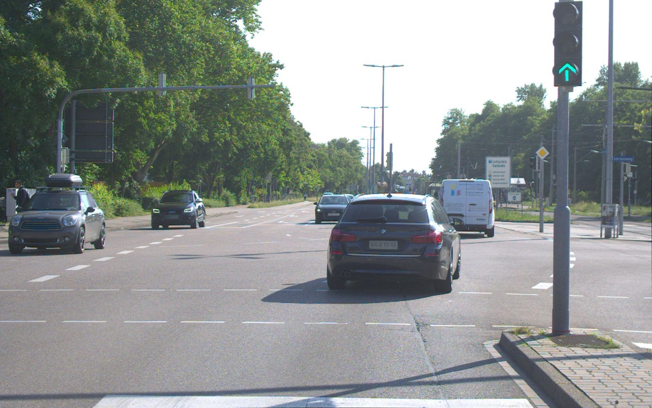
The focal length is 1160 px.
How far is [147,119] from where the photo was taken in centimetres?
7053

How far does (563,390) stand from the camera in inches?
332

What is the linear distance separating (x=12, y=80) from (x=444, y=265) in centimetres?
3050

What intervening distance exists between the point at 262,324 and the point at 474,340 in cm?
247

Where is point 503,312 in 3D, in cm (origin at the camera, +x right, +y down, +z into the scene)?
(228, 141, 1473)

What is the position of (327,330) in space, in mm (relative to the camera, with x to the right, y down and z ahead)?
(35, 1392, 12453)

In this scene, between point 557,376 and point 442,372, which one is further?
point 442,372

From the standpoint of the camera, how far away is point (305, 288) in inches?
686

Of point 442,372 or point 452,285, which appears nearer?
point 442,372

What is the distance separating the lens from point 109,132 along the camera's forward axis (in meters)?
52.6

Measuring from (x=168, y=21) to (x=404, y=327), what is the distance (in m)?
43.2

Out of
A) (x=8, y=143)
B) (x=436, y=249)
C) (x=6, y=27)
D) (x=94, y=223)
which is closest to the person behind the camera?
(x=436, y=249)

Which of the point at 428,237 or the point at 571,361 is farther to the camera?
the point at 428,237

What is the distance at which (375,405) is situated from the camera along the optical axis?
8221 mm

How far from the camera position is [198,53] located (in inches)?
2169

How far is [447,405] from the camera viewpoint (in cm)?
821

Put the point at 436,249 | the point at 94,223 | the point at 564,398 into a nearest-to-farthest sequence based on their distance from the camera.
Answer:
the point at 564,398 → the point at 436,249 → the point at 94,223

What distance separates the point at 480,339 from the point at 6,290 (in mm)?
8028

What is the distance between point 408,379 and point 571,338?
2.36m

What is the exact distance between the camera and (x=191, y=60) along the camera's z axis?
54.6 m

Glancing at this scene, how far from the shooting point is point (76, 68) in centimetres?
4957

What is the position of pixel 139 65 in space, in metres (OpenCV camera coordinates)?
(-7.56, -5.47, 47.64)

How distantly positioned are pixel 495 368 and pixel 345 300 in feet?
19.9
